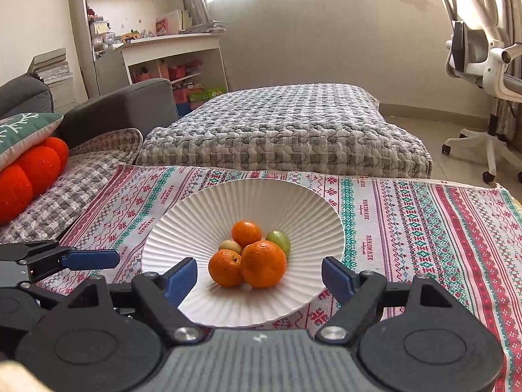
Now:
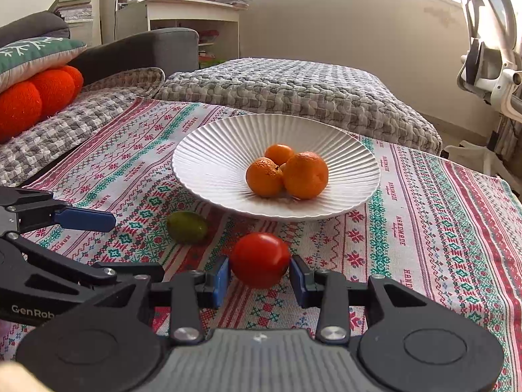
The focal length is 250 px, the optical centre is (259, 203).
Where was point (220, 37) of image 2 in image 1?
[205, 66]
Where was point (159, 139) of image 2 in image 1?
[140, 215]
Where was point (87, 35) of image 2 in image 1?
[69, 92]
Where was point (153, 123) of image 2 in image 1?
[133, 196]
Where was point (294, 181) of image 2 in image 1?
[251, 275]
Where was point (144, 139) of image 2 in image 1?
[127, 216]
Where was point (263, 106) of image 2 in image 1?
[238, 159]
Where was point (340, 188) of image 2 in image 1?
[303, 268]
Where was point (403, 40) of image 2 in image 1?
[386, 36]
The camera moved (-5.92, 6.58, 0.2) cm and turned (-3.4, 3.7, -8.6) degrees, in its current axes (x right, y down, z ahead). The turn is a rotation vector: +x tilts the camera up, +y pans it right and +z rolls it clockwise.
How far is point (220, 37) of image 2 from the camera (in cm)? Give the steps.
Match in image 1: (205, 66)
Lens distortion: too large to triangulate
Estimated depth ≈ 163.2 cm
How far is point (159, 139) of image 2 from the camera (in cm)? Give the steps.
Match in image 1: (140, 215)
Lens distortion: too large to triangulate
Estimated depth ≈ 35.6 cm
